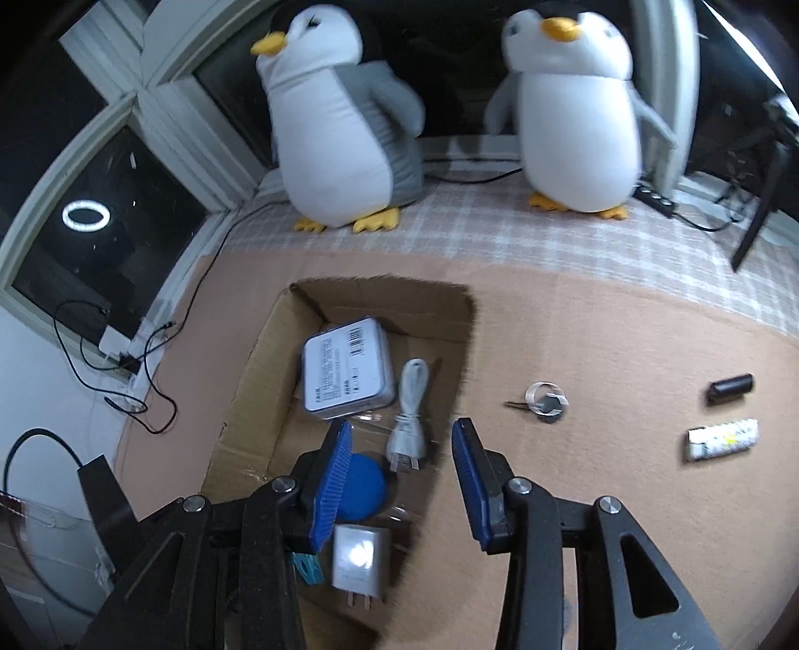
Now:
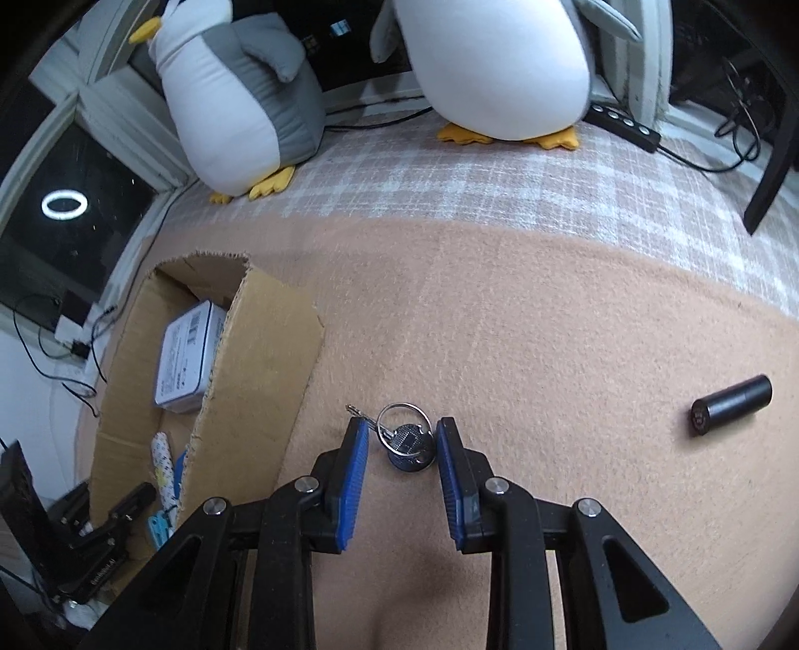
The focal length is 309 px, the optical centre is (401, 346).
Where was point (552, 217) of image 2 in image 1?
[616, 271]
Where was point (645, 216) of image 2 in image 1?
[669, 268]
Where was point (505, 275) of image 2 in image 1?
[598, 309]
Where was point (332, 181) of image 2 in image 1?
[446, 227]
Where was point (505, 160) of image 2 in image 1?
[580, 227]
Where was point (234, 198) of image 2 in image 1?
[329, 229]
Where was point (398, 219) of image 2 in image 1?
[520, 267]
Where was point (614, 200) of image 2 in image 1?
[650, 258]
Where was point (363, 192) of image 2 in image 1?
[479, 242]
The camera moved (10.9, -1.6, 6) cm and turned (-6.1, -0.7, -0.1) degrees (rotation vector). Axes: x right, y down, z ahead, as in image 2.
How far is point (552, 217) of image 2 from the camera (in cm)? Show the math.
In image 1: (616, 271)
Lens distortion: too large to triangulate
Depth by eye ≈ 14.7 cm
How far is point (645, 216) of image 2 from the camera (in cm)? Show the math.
In image 1: (669, 268)
Lens distortion: too large to triangulate
Depth by eye ≈ 12.6 cm
